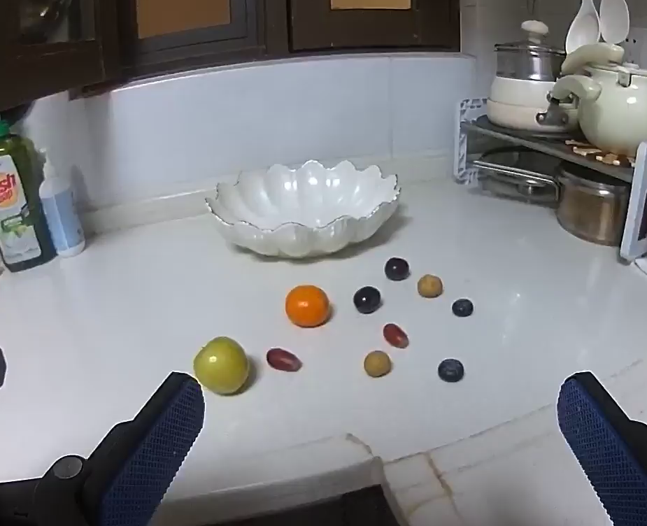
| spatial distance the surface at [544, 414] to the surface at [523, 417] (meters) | 0.018 |
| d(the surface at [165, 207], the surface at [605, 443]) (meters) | 0.769 |
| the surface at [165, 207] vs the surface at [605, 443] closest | surface at [605, 443] |
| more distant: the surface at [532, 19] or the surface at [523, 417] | surface at [532, 19] |
